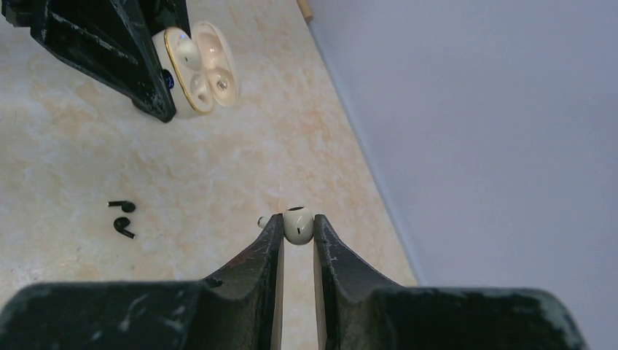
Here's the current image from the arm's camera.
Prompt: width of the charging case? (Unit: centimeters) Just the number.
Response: 4.3

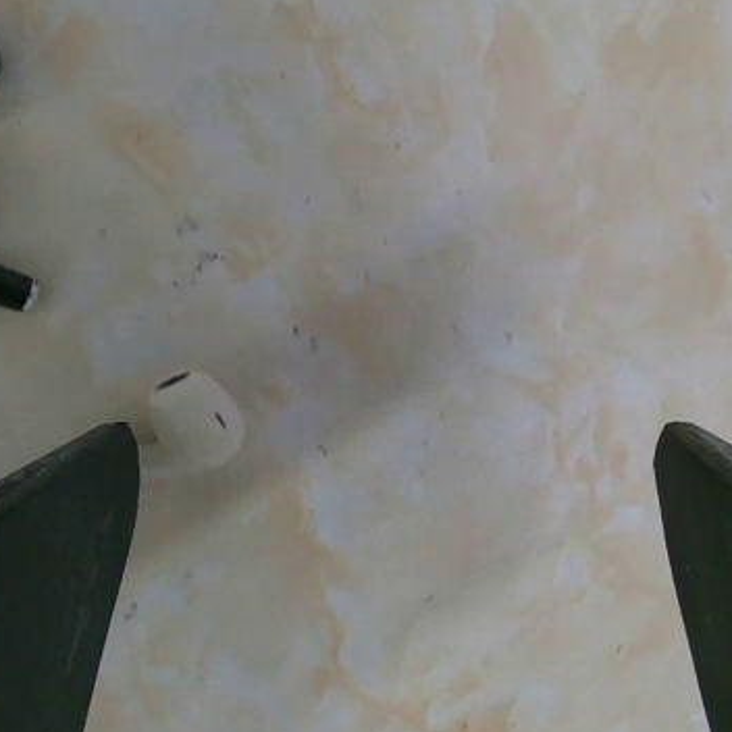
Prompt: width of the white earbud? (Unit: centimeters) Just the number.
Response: 1.7

